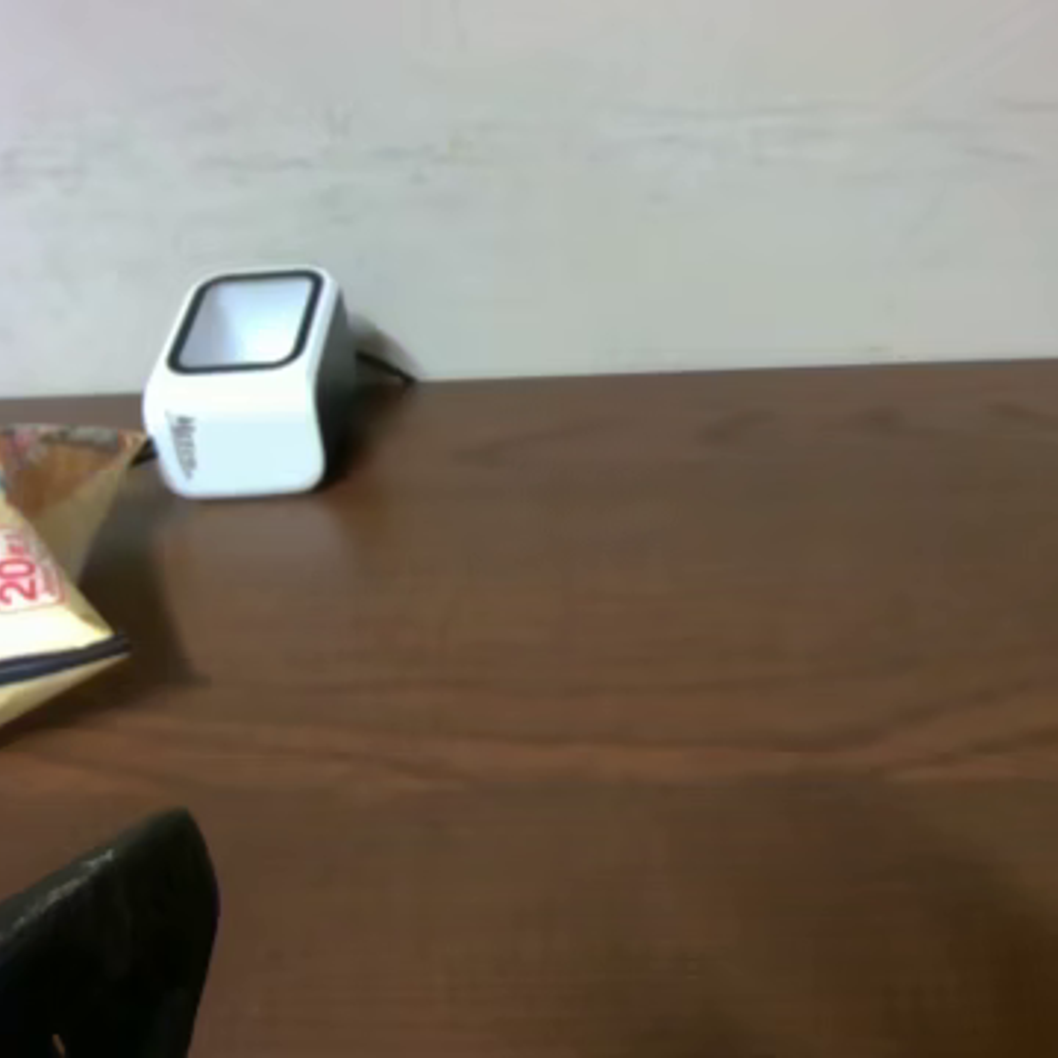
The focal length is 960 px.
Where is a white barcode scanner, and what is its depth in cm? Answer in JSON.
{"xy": [248, 401], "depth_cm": 46.9}
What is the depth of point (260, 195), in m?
0.558
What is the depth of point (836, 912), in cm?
27.0
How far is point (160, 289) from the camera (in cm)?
59.1
